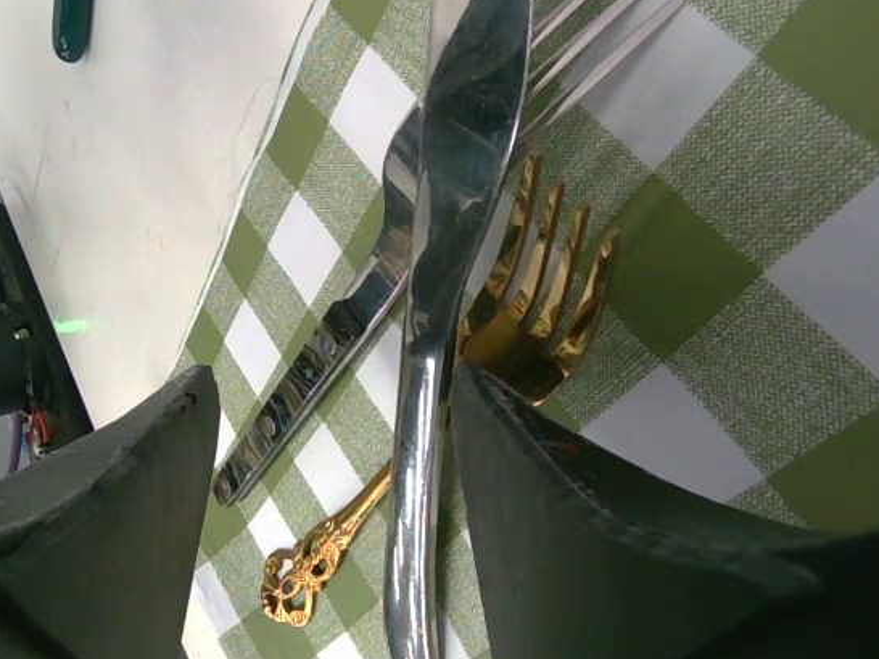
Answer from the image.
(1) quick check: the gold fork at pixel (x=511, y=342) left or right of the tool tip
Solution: right
